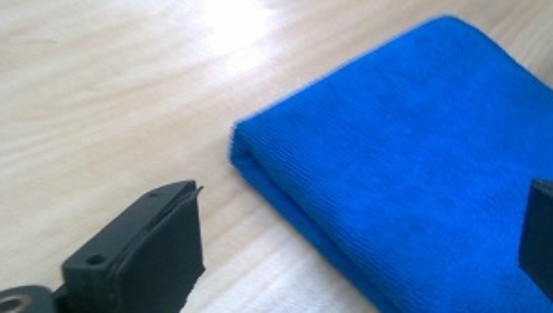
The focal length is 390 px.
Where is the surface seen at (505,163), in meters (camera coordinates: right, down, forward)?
(0.098, 0.003, 0.157)

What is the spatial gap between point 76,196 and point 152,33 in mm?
112

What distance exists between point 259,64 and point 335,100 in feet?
0.226

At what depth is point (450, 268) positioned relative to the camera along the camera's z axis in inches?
4.90

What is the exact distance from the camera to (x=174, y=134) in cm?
19.4

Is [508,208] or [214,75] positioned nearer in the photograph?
[508,208]

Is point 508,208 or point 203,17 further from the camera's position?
point 203,17

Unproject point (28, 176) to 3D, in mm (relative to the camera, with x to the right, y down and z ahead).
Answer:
(-107, 9, 182)

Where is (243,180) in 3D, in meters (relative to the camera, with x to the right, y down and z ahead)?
(-0.014, 0.011, 0.177)

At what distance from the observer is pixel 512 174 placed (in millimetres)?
154

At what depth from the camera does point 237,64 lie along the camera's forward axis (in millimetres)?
225

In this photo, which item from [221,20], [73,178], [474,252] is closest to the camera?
[474,252]

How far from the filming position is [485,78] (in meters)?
0.187

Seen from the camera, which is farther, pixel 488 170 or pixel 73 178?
pixel 73 178

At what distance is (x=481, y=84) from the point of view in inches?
7.29

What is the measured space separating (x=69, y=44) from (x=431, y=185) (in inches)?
8.31

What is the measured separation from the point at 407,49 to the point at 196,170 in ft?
0.392

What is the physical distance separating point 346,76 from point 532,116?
90 millimetres

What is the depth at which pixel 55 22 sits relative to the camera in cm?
25.0

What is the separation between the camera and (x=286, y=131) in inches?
6.33

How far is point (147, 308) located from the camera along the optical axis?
0.238 feet

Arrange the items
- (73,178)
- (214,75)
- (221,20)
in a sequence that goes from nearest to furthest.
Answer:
1. (73,178)
2. (214,75)
3. (221,20)

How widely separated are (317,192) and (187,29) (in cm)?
15.0
